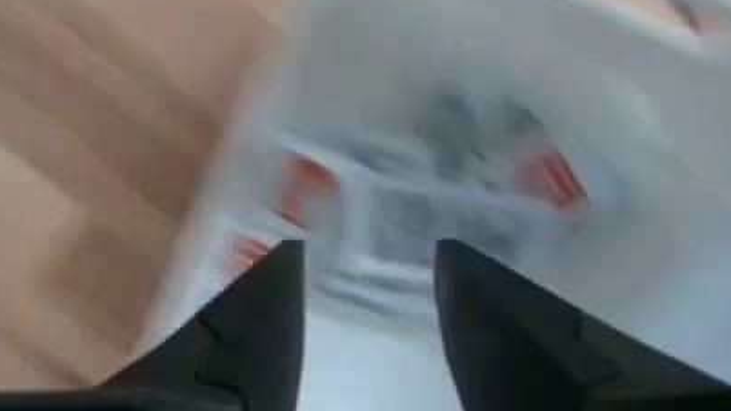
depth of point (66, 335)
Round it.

8 inches.

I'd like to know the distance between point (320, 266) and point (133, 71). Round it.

3 inches.

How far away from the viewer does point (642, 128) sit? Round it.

8 inches.

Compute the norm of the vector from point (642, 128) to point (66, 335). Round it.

8 inches.

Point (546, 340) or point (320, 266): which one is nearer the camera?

Point (546, 340).

